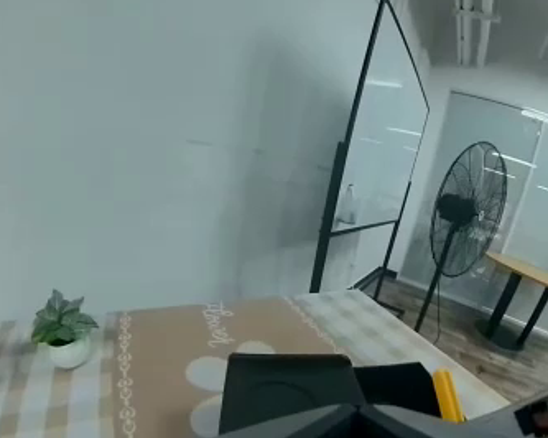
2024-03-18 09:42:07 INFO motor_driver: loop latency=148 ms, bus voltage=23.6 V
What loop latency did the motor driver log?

The logged loop latency was 148 ms.

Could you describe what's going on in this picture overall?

A table with a brown and checkered cloth stands against a pale wall, with a small potted plant on it and dark gripper parts with a yellow piece in the foreground. Behind it are a black-framed glass or whiteboard-like panel, a black standing fan and part of a wooden-topped table.

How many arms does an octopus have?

An octopus has eight arms.

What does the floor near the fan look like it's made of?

It looks like wood or wood-effect planks.

How far away from the viewer does the container near 293,387 sit? Answer in a sentence.

In this image, the depth of the container near 293,387 is roughly 0.7ft.

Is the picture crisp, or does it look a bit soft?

A bit soft and low-resolution

